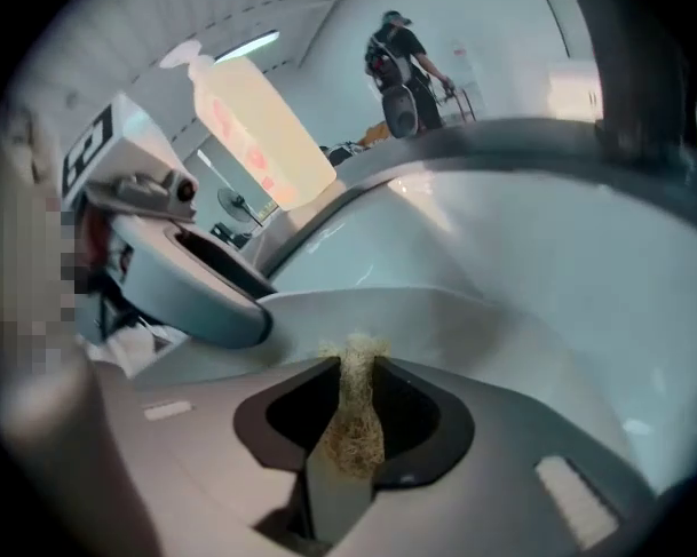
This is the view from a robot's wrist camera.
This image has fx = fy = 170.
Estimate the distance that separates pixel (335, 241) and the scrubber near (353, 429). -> Around 14.7 centimeters
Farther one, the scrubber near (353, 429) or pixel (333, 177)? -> Pixel (333, 177)
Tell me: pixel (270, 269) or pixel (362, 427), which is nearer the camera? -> Pixel (362, 427)
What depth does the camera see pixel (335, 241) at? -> Around 15.7 centimeters
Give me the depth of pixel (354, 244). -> Around 15.5 centimeters
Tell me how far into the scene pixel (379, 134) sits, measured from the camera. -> Around 250.5 centimeters
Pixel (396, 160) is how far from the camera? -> Around 14.5 centimeters
